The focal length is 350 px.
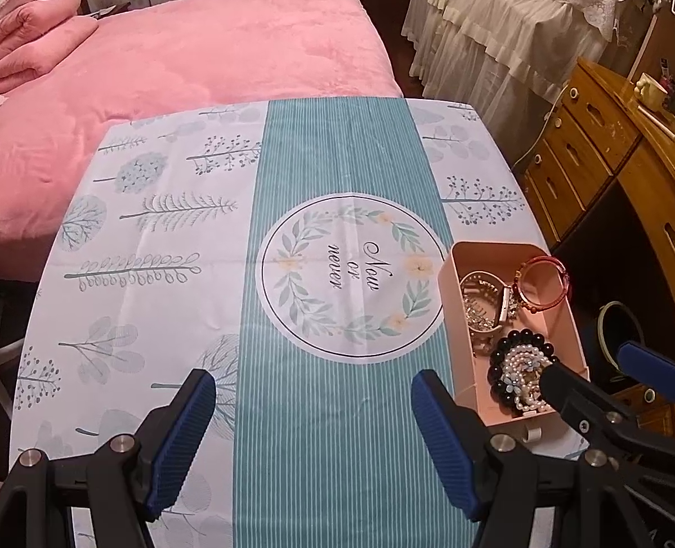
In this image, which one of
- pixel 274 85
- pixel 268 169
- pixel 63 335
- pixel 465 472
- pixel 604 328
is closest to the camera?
pixel 465 472

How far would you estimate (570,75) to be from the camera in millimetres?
825

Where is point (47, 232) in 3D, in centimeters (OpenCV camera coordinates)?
(-67.7, -10.1, 59.8)

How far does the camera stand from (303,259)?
0.36 m

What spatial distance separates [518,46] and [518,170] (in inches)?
18.97

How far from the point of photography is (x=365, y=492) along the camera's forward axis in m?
0.25

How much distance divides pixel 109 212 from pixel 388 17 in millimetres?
3092

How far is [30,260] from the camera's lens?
645 millimetres

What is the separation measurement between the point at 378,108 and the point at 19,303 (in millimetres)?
1468

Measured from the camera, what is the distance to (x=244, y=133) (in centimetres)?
47.2

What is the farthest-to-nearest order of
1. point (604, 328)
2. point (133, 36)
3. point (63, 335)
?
point (133, 36) → point (604, 328) → point (63, 335)

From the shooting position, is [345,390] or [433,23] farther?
[433,23]

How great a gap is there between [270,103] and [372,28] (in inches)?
33.86

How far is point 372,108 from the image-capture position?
51.5cm

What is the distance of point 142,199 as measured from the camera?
401mm

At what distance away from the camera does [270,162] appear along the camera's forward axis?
0.44 metres

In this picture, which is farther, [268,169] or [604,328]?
[604,328]

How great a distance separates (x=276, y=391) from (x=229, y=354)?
0.06 metres

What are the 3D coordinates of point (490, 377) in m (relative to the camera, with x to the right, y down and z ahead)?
(0.147, 0.098, 0.298)

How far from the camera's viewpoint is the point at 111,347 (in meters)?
0.30

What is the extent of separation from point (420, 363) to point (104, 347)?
32.3 centimetres

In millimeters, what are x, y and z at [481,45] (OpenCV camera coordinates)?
(594, -915, 1084)

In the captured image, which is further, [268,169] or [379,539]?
[268,169]
